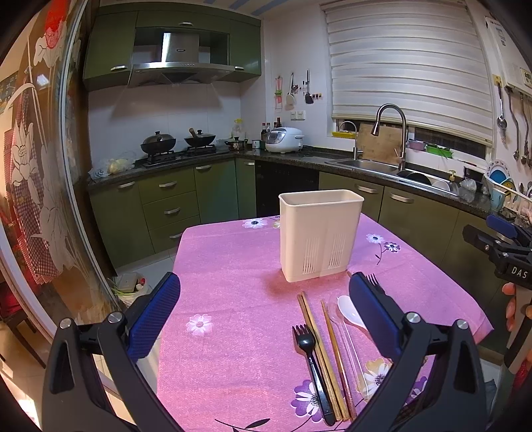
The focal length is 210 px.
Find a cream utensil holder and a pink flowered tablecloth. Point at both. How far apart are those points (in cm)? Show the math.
Cream utensil holder: pixel (319, 234), depth ≈ 33.5 cm
Pink flowered tablecloth: pixel (233, 299), depth ≈ 33.7 cm
Offset in the image plane ≈ 18.7 cm
Depth offset = 33.7 - 33.5 = 0.2 cm
Total distance = √(offset in the image plane² + depth offset²) = √(18.7² + 0.2²) = 18.7 cm
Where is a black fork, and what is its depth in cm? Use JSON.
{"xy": [310, 362], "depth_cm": 21.8}
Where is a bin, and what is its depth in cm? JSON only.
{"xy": [128, 287], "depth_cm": 100.5}
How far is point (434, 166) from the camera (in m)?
1.00
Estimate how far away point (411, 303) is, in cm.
28.2
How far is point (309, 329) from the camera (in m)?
0.27
